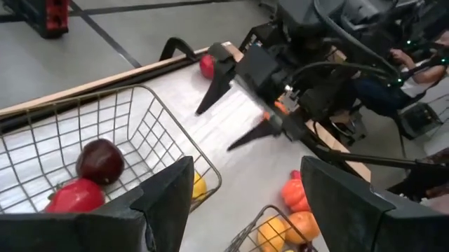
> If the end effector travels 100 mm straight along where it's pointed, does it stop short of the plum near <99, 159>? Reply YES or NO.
YES
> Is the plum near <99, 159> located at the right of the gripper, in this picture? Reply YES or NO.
NO
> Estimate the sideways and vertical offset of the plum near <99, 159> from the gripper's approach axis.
202 mm to the left and 106 mm down
